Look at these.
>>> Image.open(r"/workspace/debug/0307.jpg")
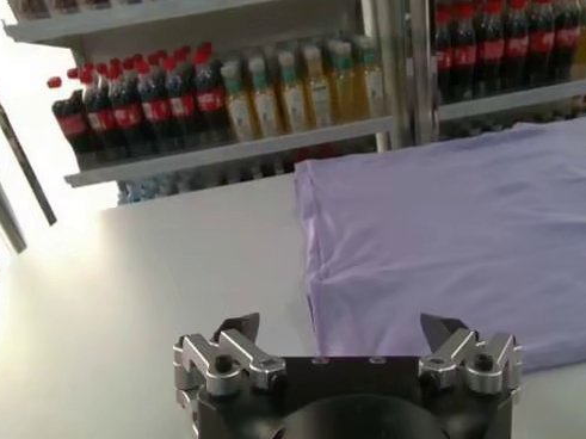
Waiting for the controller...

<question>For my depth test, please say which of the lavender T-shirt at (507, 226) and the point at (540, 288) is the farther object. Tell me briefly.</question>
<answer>I'd go with the lavender T-shirt at (507, 226).</answer>
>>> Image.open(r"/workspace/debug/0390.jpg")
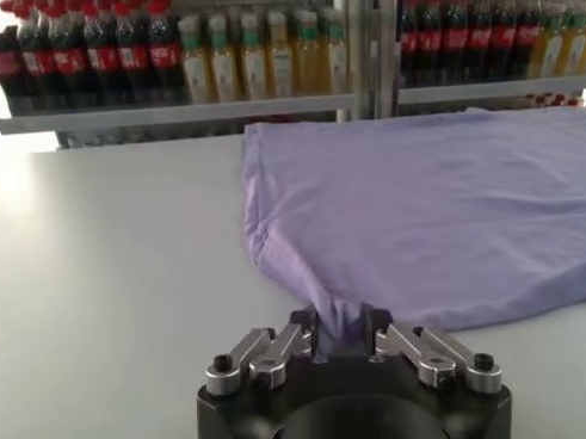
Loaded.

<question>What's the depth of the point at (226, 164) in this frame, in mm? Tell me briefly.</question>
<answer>Estimated at 484 mm.</answer>
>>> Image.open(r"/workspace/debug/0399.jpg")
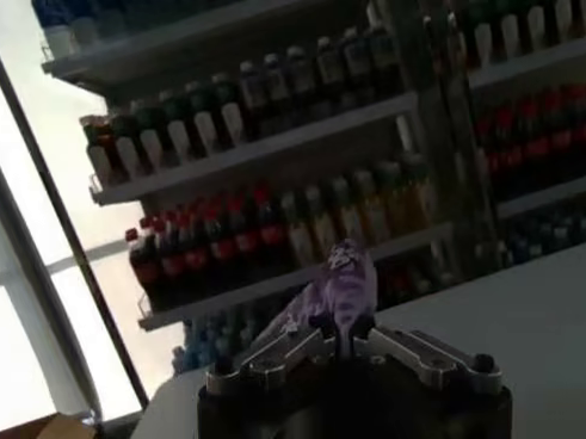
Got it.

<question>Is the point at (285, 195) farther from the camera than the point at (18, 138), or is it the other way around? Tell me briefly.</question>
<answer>I'd go with the point at (18, 138).</answer>
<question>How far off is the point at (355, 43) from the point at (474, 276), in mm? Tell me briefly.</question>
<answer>They're about 684 mm apart.</answer>
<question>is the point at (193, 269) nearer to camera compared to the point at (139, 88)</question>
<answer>Yes.</answer>
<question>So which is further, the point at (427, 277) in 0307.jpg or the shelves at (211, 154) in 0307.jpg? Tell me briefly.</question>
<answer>The shelves at (211, 154) in 0307.jpg is further.</answer>
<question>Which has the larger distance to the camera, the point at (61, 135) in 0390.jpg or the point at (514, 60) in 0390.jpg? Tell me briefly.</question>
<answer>My answer is the point at (61, 135) in 0390.jpg.</answer>
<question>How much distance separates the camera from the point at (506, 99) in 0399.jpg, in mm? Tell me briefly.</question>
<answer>Somewhere near 1236 mm.</answer>
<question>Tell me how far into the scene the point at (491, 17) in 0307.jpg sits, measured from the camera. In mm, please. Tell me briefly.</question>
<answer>Estimated at 995 mm.</answer>
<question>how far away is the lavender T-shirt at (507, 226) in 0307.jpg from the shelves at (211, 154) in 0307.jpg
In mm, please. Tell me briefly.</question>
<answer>Just about 839 mm.</answer>
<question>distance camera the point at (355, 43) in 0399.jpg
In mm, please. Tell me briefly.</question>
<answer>1023 mm, roughly.</answer>
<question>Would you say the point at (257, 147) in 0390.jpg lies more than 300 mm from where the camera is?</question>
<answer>Yes.</answer>
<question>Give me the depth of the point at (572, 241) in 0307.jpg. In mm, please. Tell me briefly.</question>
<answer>I'd estimate 327 mm.</answer>
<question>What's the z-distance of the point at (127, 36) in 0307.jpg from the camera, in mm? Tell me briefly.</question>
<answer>Close to 1268 mm.</answer>
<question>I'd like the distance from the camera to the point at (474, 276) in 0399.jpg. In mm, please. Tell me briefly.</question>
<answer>Approximately 1006 mm.</answer>
